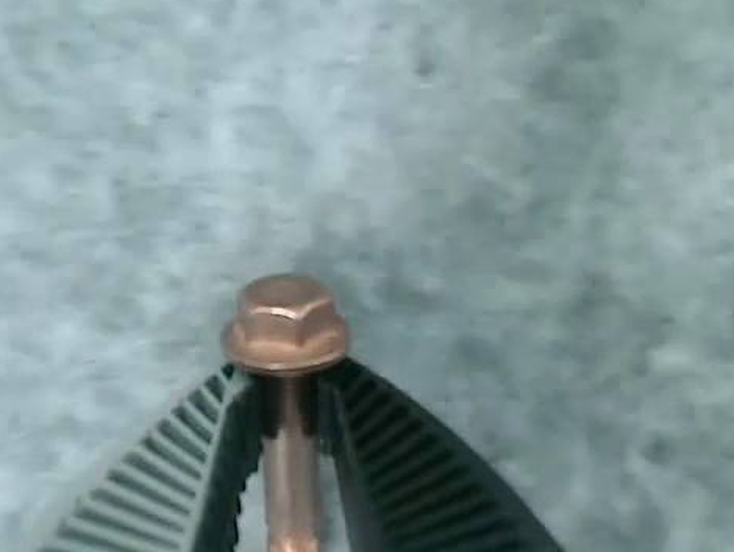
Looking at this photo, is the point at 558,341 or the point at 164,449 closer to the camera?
the point at 164,449

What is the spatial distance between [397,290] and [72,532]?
0.07 m

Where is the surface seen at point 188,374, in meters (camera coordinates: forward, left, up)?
(0.127, 0.033, -0.018)

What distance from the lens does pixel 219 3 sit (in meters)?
0.12

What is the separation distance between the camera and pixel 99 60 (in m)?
0.12

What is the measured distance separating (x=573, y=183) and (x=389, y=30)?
0.04 meters

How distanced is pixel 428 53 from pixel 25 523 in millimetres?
112

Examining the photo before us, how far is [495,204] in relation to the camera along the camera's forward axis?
0.431 feet

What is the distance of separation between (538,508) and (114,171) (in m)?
0.10

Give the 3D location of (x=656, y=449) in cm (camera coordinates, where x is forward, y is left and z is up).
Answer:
(14.2, -5.8, -3.5)

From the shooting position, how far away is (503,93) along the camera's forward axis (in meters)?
0.13

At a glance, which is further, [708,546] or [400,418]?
[708,546]

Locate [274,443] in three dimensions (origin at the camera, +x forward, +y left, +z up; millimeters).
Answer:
(118, 16, -28)

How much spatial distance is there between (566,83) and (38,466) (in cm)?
11.8

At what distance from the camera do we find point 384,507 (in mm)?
90

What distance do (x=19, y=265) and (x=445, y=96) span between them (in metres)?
0.08

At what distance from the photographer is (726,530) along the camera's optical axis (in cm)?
14.6

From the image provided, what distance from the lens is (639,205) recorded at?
0.14 metres

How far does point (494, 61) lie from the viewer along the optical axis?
12.7 centimetres

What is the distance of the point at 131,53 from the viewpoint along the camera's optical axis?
0.12 meters
